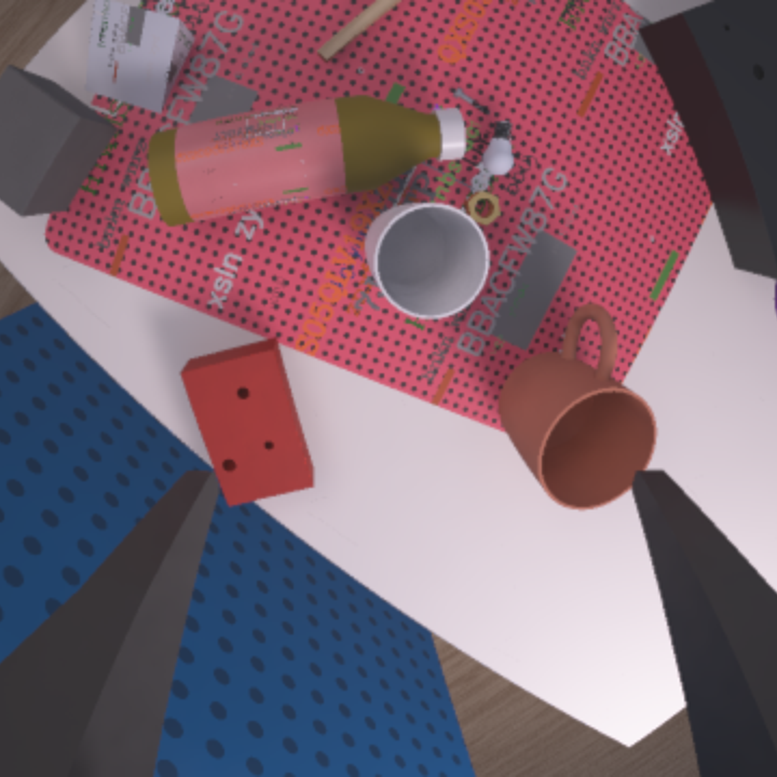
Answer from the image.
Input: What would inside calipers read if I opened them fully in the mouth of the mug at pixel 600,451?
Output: 77 millimeters
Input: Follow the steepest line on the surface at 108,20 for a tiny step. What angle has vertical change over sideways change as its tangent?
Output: 39°
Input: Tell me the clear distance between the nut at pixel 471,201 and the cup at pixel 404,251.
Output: 18 millimeters
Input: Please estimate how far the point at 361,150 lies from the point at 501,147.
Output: 95 millimeters
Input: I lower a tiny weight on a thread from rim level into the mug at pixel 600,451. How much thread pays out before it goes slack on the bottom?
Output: 77 millimeters
